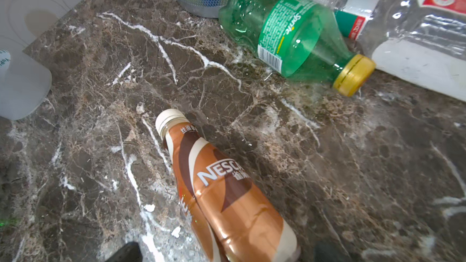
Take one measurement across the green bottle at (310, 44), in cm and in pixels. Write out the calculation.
Real size ≈ 15.0 cm
Endpoints: (226, 5), (371, 72)
Apparent size = √((371 - 226)² + (72 - 5)²) = 160 px
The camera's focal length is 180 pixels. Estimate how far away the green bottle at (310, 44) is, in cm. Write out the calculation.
Distance from the camera = focal length · real size / apparent size = 180 · 15.0 / 160 = 16.9 cm
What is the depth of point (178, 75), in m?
0.24
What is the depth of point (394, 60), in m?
0.16
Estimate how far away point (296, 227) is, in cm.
15.7
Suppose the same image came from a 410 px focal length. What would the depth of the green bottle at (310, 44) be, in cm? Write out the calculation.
Distance from the camera = focal length · real size / apparent size = 410 · 15.0 / 160 = 38.4 cm
